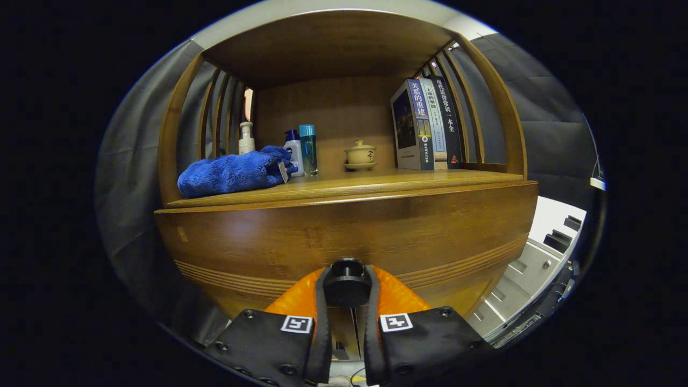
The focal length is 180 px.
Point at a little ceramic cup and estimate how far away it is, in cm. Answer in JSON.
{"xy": [362, 153], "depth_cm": 44.1}
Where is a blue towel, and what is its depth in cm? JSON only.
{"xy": [230, 173], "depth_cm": 20.4}
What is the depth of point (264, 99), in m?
0.483
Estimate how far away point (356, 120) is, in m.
0.514
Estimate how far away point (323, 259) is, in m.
0.159
